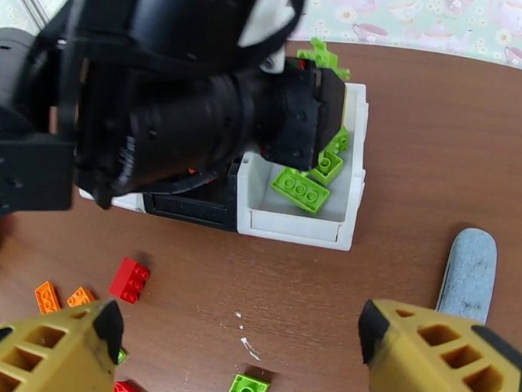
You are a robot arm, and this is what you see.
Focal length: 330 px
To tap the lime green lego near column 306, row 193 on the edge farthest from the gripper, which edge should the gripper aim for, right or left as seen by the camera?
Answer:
right
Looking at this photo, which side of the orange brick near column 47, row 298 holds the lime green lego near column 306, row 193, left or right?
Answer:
right
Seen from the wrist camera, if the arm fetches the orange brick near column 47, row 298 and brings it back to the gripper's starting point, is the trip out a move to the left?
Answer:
yes
